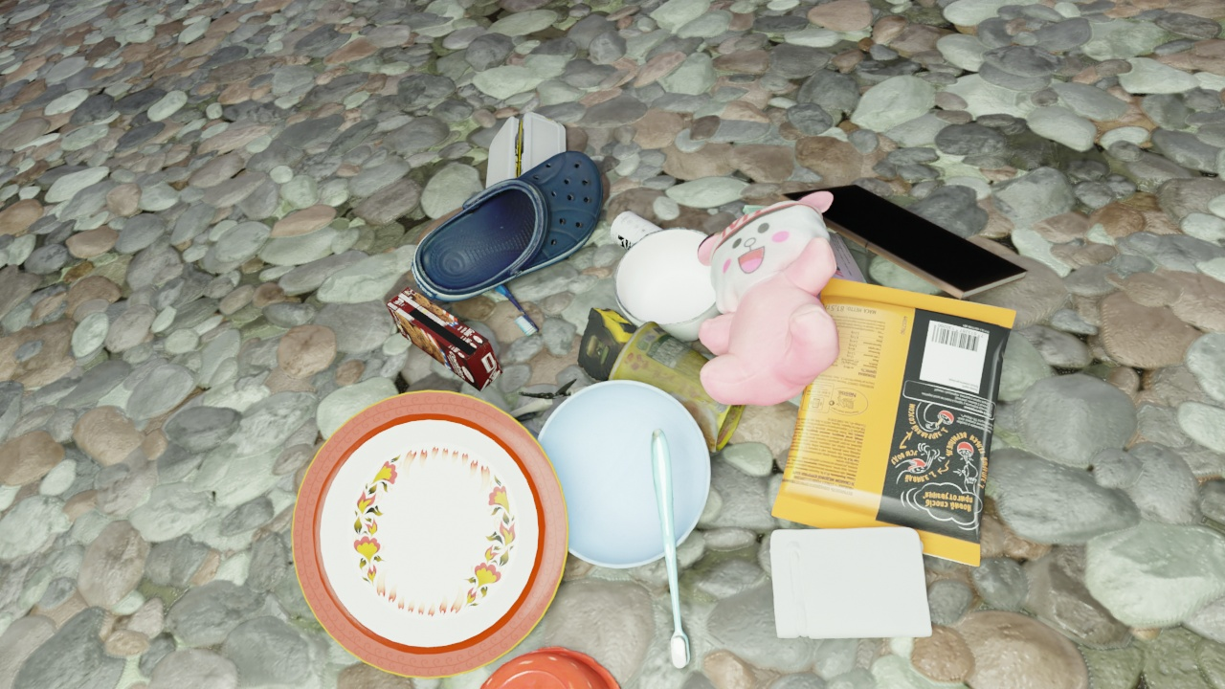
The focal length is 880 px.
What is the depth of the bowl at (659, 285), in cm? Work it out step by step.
Endpoints: (683, 228), (683, 340)
True span ≈ 11.3 cm
Span in the image = 340 - 228 = 112 px
Distance = focal length × true span / span in the image = 880 × 11.3 / 112 = 88.8 cm
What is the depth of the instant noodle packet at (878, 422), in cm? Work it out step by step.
Endpoints: (983, 304), (925, 555)
True span ≈ 21.4 cm
Span in the image = √((983 - 925)² + (555 - 304)²) = 258 px
Distance = focal length × true span / span in the image = 880 × 21.4 / 258 = 73.0 cm
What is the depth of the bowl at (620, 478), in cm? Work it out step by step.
Endpoints: (624, 380), (624, 568)
True span ≈ 15.8 cm
Span in the image = 568 - 380 = 188 px
Distance = focal length × true span / span in the image = 880 × 15.8 / 188 = 74.0 cm
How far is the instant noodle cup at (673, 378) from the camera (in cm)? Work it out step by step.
Endpoints: (624, 345), (738, 425)
True span ≈ 12.5 cm
Span in the image = √((738 - 624)² + (425 - 345)²) = 139 px
Distance = focal length × true span / span in the image = 880 × 12.5 / 139 = 79.1 cm
